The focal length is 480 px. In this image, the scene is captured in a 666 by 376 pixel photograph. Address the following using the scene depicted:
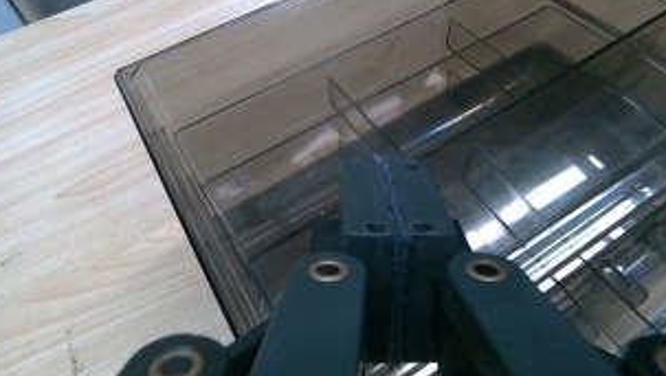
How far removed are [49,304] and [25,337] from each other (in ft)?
0.053

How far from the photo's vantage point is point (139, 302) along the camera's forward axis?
220 mm

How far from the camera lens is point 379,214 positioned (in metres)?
0.088

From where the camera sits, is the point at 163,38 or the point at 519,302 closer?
the point at 519,302

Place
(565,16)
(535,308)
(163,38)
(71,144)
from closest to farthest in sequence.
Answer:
(535,308), (565,16), (71,144), (163,38)

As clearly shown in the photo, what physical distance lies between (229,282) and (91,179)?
20.0 cm

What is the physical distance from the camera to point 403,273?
0.083m

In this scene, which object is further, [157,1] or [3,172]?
[157,1]

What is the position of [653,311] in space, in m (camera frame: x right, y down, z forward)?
(0.133, 0.051, 0.200)

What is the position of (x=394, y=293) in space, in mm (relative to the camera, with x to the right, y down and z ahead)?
(11, 18, 84)

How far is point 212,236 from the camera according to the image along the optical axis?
116mm

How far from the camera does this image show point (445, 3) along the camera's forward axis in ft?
0.735

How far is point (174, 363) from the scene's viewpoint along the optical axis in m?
0.058

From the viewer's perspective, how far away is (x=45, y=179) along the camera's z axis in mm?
267

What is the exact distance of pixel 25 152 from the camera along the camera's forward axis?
28.0cm

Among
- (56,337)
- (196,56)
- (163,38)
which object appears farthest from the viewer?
(163,38)

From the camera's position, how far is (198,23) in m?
0.338

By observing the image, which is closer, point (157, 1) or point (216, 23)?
point (216, 23)

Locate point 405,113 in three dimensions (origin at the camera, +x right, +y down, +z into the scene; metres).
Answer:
(0.040, -0.041, 0.260)

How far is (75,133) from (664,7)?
319 millimetres

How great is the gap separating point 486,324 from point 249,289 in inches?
1.84

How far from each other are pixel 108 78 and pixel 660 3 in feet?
1.031

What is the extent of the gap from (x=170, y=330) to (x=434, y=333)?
162 mm
